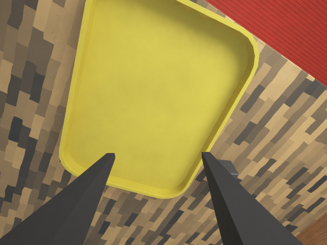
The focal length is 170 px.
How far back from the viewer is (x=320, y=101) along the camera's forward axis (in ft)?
0.846

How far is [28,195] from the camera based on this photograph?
329mm

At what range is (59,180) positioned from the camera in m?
0.315

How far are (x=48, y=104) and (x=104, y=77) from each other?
0.321 feet

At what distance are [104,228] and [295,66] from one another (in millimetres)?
466

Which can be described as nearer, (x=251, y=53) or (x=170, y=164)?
(x=251, y=53)

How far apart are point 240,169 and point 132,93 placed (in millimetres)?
240

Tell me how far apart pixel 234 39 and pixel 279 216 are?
38.8cm

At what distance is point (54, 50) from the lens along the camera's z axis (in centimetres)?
22.3

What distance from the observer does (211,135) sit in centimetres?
26.6

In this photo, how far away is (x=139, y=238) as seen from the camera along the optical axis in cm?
38.9

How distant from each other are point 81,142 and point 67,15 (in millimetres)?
180

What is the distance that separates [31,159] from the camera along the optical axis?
295 millimetres

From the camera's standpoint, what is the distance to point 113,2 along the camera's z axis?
0.651 feet

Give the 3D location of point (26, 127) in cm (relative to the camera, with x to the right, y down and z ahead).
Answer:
(-21.6, 0.8, 26.9)

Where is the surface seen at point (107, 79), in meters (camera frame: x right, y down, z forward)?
(-0.078, -0.061, 0.236)

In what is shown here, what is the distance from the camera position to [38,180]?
0.315 metres

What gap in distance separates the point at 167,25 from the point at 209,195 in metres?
0.310

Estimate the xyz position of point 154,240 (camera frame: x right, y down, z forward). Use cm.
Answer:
(-2.0, 27.2, 39.4)
